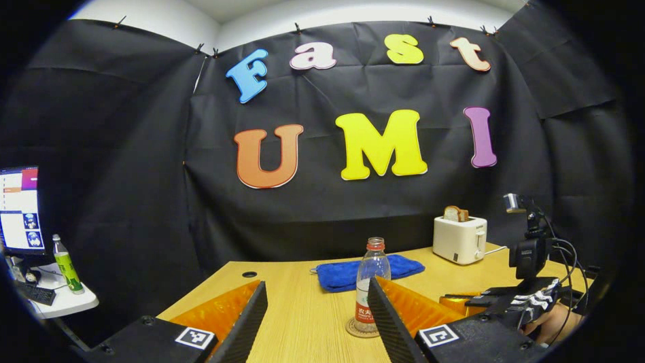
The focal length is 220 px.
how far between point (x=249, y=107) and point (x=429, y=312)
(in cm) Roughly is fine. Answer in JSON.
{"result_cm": 100}

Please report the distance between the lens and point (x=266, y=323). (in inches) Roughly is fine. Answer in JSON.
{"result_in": 14}

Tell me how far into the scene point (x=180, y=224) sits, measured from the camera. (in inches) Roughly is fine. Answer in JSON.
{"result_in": 29}

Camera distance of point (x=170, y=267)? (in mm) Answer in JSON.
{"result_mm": 635}

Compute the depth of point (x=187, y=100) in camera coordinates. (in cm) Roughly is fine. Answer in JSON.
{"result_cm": 86}

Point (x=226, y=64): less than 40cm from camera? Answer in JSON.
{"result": false}

